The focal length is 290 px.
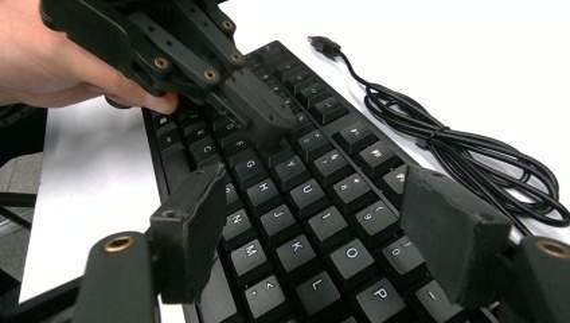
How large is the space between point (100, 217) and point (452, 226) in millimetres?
202

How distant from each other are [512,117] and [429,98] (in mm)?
48

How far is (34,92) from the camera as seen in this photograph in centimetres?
17.2

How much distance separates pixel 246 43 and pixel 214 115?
0.423ft

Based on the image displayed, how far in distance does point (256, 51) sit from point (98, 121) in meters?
0.155

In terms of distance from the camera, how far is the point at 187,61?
5.53 inches

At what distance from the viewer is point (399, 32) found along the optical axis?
0.839ft

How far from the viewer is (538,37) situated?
21.6cm

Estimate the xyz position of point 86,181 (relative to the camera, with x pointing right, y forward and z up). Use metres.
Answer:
(-0.146, 0.215, -0.014)

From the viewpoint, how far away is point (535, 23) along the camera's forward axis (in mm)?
227

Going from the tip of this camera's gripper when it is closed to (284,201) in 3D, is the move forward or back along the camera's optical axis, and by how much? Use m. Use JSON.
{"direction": "forward", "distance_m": 0.039}

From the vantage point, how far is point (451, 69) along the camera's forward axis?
0.696 feet

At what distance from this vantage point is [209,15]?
0.546 feet

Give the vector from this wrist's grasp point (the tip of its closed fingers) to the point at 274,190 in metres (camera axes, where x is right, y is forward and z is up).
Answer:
(-0.014, 0.038, -0.008)

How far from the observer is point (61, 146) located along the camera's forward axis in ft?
0.822

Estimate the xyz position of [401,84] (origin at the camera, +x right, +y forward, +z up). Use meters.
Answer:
(0.085, 0.213, 0.056)

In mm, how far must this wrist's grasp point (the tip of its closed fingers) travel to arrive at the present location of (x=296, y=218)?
38

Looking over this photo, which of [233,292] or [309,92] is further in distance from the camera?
[309,92]

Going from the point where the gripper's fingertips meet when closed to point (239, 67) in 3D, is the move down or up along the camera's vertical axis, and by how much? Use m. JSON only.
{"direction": "up", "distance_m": 0.058}

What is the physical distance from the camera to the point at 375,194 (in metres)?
0.139

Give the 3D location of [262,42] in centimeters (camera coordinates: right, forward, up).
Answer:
(-2.2, 29.3, 12.0)

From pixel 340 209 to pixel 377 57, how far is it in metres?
0.156

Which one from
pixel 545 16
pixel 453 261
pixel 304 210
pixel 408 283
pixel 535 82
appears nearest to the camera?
pixel 453 261

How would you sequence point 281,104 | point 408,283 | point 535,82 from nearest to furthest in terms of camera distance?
1. point 408,283
2. point 281,104
3. point 535,82

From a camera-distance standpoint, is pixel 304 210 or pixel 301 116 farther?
pixel 301 116

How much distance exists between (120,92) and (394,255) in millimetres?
162
